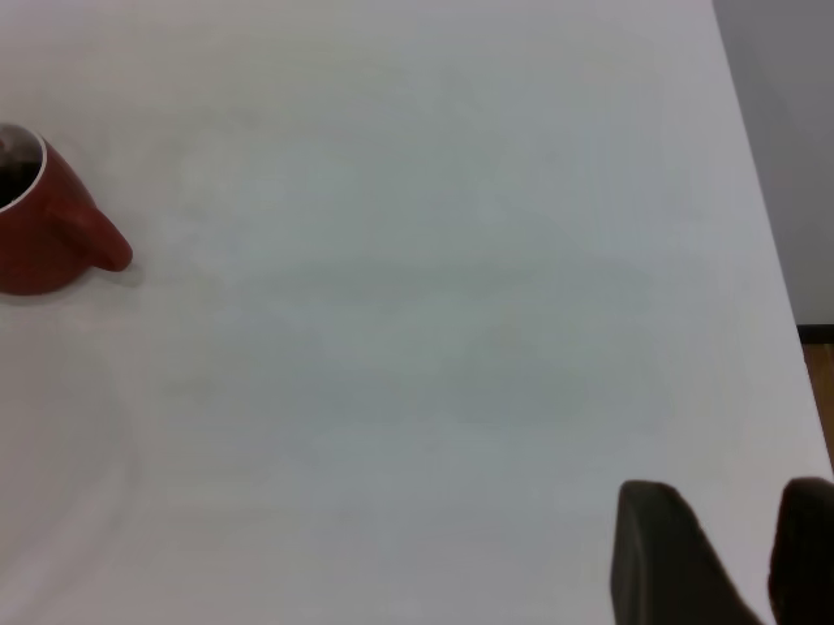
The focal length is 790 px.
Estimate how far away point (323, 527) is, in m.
0.472
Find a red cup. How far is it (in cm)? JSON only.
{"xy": [56, 235], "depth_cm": 49.8}
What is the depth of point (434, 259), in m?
0.567
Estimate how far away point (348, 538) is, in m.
0.468
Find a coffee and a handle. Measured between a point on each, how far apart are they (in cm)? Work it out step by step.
Coffee: at (18, 176), depth ≈ 51.7 cm
Handle: at (82, 222), depth ≈ 49.2 cm
Gap across the image ≈ 6.1 cm
Depth gap = 51.7 − 49.2 = 2.5 cm
Distance = √(gap across the image² + depth gap²) = √(6.1² + 2.5²) = 6.6 cm
